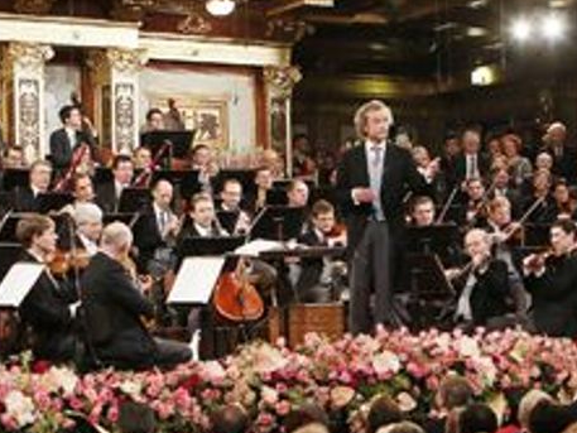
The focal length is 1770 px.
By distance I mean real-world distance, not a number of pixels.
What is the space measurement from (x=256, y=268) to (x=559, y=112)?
32.5 ft

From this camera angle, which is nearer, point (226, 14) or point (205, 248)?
point (205, 248)

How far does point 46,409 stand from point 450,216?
7.53 m

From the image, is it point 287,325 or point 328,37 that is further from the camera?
point 328,37

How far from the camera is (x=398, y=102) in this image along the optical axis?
21952 mm

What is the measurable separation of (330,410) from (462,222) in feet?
21.0

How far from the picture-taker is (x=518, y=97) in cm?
2117

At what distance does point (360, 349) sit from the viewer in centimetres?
865

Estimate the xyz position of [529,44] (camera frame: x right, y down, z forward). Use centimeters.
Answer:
(276, -197, 2017)

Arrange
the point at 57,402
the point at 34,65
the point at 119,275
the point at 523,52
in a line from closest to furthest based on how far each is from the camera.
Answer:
the point at 57,402 → the point at 119,275 → the point at 34,65 → the point at 523,52

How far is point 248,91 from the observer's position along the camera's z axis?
751 inches

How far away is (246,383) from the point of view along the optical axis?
8.12 metres

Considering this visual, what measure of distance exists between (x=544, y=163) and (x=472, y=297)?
283 cm

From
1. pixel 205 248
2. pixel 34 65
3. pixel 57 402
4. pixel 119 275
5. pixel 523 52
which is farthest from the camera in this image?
pixel 523 52

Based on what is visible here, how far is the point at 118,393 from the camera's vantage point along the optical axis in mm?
7928

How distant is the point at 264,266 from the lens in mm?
11527

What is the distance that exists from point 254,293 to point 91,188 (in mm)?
2119

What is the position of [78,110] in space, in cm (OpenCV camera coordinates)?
(-182, -92, 1551)

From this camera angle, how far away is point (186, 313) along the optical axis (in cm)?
1155

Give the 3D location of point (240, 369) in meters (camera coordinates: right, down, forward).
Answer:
(-0.22, 0.71, 8.29)

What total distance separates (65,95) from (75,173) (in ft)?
16.1

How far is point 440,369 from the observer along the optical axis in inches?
342
